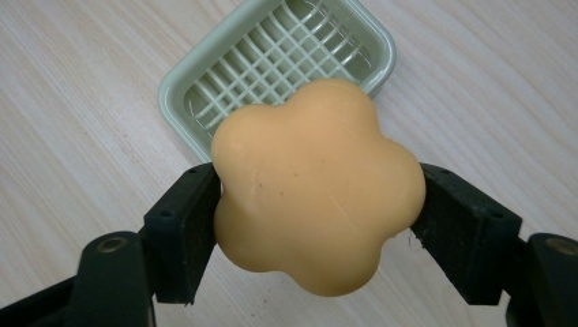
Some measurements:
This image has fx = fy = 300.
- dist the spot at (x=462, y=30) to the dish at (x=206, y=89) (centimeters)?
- I get 16.4 centimeters.
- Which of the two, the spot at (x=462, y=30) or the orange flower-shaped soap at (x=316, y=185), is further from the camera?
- The spot at (x=462, y=30) is further.
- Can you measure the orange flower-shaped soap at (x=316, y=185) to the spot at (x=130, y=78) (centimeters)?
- 18.3 centimeters
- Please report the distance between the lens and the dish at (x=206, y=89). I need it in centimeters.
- Depth: 17.7 centimeters.
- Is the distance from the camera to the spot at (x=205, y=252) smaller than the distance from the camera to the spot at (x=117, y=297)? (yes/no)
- No
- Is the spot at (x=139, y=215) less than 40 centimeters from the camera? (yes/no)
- Yes
